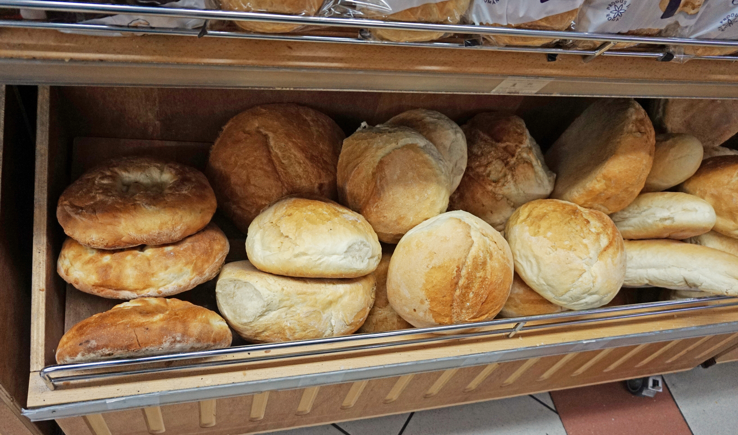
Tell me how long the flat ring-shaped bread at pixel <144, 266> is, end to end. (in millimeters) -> 210 mm
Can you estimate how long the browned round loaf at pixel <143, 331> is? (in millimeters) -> 199 mm
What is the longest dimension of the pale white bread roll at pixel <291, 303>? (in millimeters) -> 207 mm
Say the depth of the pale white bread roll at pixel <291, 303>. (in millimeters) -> 787 mm
